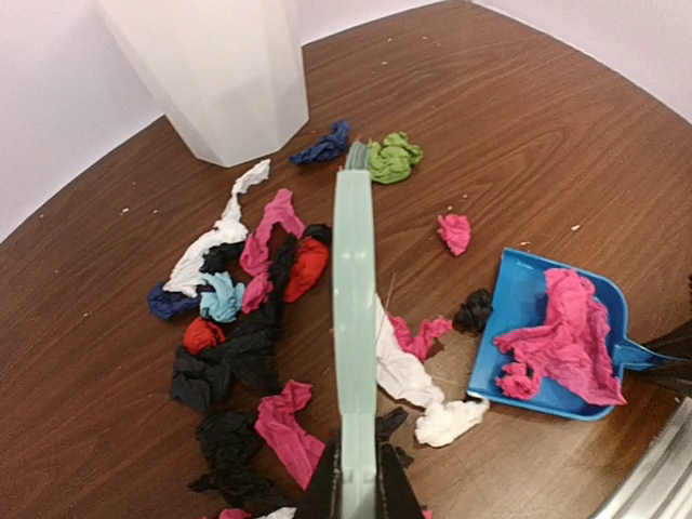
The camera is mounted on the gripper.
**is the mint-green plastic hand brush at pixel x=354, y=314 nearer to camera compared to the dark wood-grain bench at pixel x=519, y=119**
yes

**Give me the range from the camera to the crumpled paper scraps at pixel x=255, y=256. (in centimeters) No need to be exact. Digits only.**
31

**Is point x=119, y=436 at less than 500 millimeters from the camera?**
yes

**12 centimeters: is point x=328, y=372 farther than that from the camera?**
yes

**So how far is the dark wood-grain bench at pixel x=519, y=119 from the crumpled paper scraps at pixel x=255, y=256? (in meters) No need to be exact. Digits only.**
0.34

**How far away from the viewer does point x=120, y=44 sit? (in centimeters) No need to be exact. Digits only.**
25

